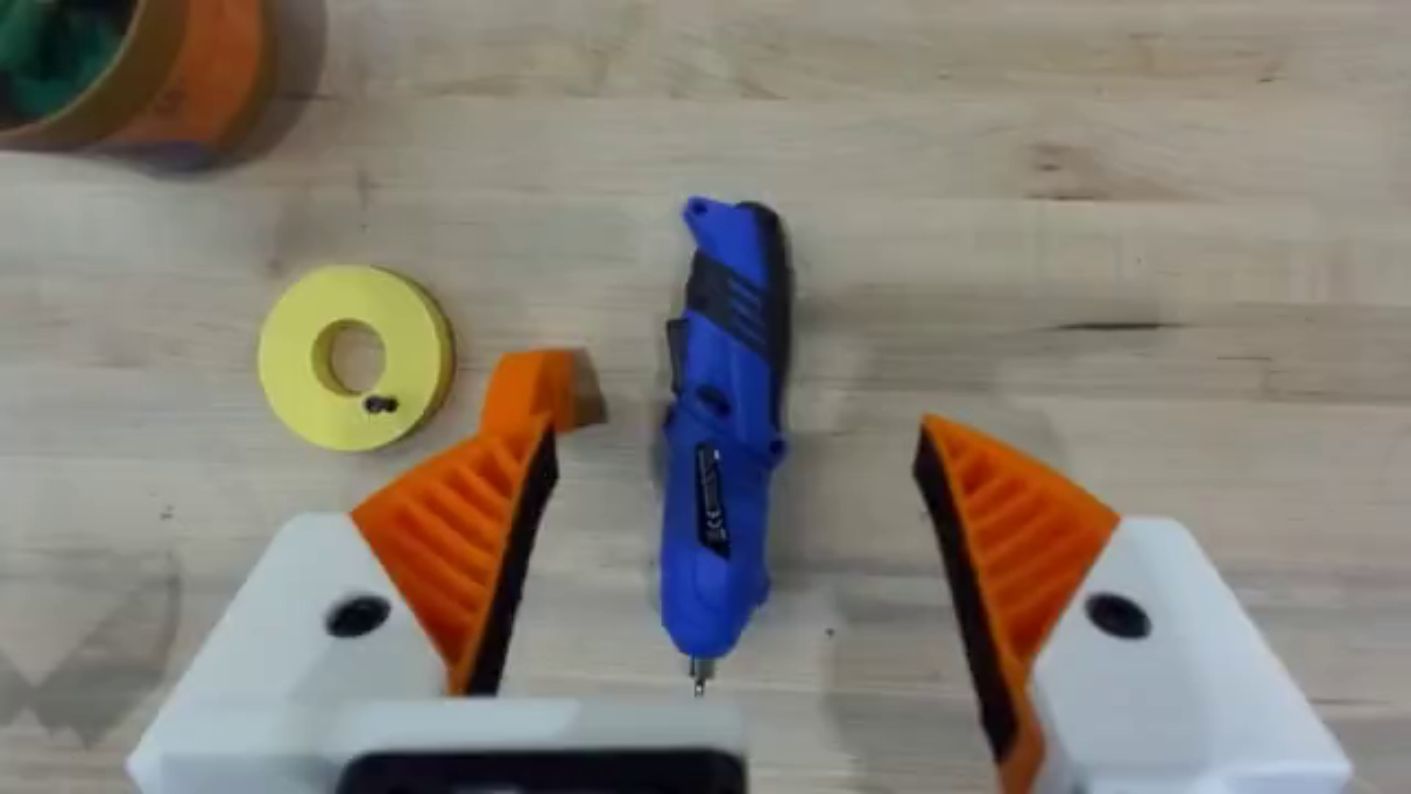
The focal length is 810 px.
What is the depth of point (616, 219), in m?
0.387
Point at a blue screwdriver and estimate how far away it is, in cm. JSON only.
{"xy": [726, 451], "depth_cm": 34.7}
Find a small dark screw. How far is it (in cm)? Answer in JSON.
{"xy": [380, 409], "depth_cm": 36.9}
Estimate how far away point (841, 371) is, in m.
0.384
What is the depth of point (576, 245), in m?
0.388
